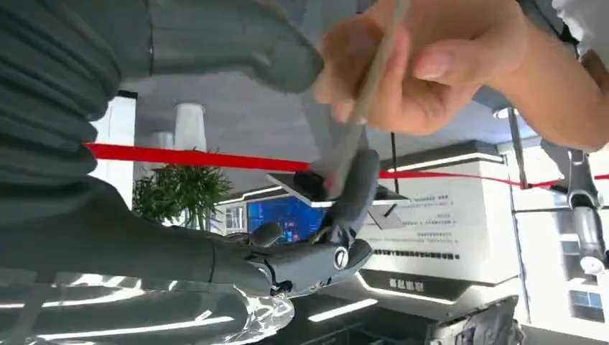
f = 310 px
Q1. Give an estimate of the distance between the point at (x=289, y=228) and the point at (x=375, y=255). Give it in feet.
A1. Approx. 9.3 ft.

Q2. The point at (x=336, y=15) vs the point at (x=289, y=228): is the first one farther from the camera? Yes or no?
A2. No.

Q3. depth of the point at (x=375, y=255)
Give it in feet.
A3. Approx. 20.8 ft.

